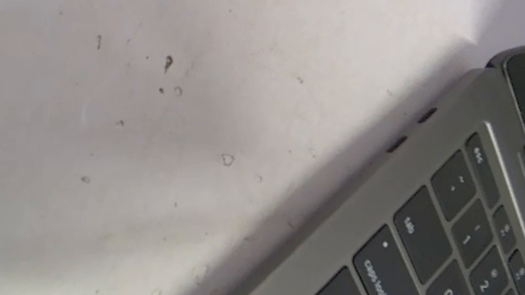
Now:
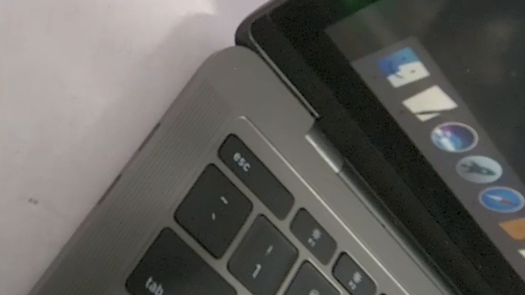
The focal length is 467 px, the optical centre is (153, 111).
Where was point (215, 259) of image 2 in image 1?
[446, 220]
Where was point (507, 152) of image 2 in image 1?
out of view
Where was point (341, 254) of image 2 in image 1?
[515, 250]
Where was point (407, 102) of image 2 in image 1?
out of view
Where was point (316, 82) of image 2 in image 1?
out of view
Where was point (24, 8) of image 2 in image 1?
out of view
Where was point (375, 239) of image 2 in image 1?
out of view
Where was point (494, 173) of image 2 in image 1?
out of view
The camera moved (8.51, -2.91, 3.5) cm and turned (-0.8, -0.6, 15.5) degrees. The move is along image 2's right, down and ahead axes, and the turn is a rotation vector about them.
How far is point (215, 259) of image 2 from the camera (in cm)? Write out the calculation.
Same point in image 1: (446, 220)
Lens distortion: small, but non-square pixels can throw off triangulation
Depth ≈ 11.3 cm
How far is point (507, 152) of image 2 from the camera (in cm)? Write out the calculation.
Same point in image 1: out of view, so can't triangulate
Depth ≈ 10.7 cm
